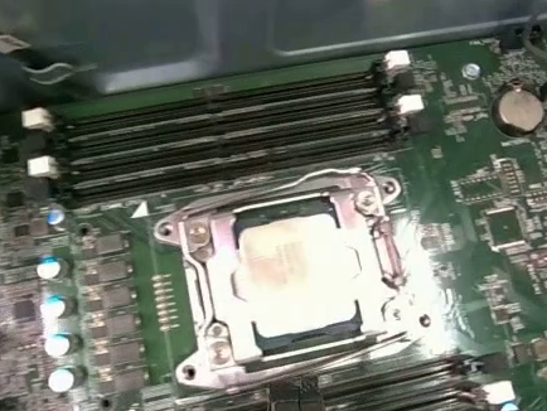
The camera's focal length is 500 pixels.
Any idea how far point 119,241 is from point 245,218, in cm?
roughly 5.0 centimeters
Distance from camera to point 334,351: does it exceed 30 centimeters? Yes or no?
no
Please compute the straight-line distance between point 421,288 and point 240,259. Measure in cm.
roughly 7.4 centimeters
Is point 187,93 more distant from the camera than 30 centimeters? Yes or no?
no
